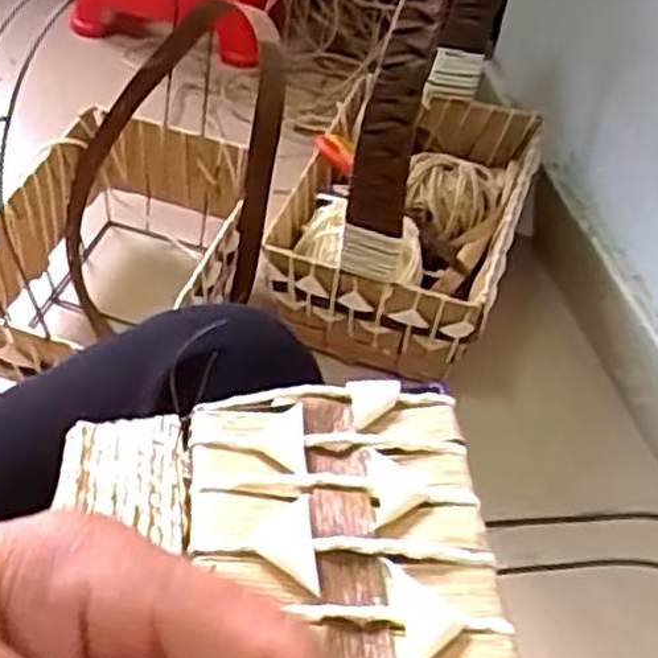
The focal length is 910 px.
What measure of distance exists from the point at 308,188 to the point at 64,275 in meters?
0.295

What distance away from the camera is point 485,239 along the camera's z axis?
1.018m

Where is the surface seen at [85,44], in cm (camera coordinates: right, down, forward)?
(-37.6, -43.7, 140.6)

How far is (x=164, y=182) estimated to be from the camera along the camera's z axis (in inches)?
42.47

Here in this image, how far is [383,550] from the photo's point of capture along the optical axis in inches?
11.58

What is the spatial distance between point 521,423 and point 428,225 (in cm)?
24.9

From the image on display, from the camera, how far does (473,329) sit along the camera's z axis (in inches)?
35.51

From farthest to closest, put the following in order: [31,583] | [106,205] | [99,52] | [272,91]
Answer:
[99,52]
[106,205]
[272,91]
[31,583]

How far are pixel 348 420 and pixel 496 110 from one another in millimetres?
838

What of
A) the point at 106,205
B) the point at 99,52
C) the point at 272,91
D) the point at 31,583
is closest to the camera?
the point at 31,583

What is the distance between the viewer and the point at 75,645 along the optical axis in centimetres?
16.5

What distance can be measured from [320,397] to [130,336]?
5.23 inches

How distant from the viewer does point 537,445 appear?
3.354ft

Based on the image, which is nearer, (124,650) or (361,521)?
(124,650)

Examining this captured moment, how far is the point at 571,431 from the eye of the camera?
102.5 cm

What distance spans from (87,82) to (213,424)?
1.170m

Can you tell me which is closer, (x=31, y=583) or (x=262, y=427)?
(x=31, y=583)

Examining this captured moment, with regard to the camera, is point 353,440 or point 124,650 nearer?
point 124,650

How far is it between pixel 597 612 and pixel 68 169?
0.713 m

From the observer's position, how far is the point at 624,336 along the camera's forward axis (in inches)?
40.82

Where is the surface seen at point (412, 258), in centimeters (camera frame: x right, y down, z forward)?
(8.7, -7.3, 97.3)

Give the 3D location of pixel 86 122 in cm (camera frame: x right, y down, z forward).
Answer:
(-27.2, -23.1, 102.0)

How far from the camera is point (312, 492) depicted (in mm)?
315
